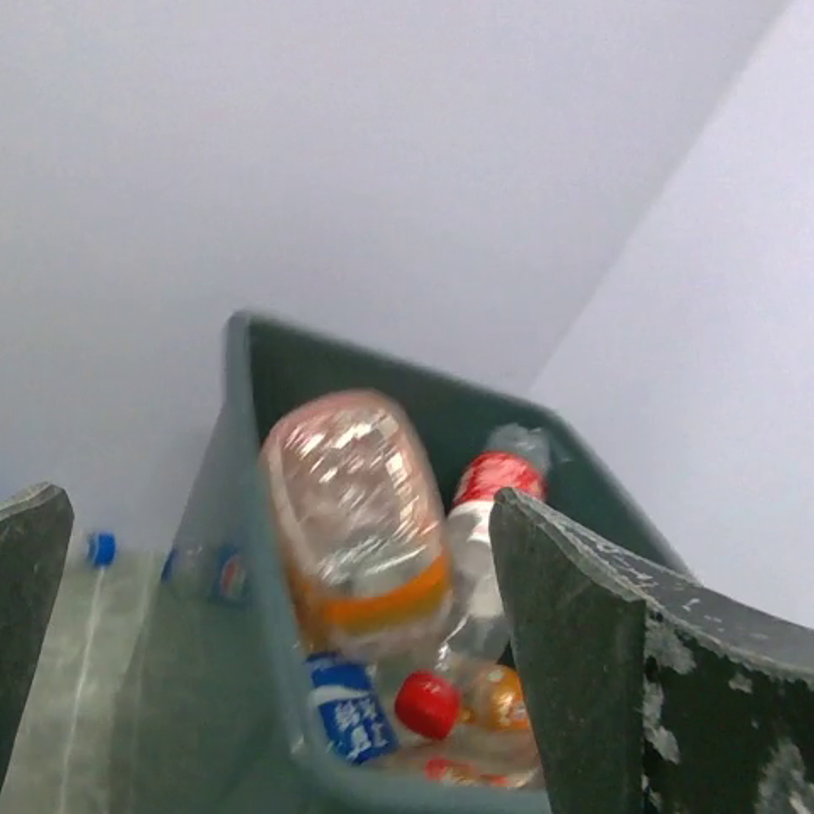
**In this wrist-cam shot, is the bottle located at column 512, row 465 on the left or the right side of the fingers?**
right

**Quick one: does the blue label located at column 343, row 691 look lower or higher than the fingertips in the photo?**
lower

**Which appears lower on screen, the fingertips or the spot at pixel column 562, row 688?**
the spot at pixel column 562, row 688

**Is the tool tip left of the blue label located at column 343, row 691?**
yep

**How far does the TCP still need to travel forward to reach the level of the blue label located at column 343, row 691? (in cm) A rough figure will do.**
roughly 5 centimetres

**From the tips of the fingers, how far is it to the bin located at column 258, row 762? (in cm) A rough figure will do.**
roughly 15 centimetres

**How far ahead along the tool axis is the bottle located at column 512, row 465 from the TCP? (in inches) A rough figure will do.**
roughly 8 inches

